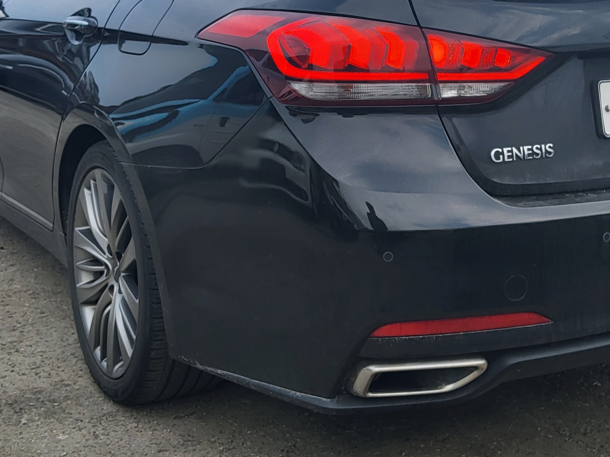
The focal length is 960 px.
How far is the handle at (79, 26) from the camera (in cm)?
227.5
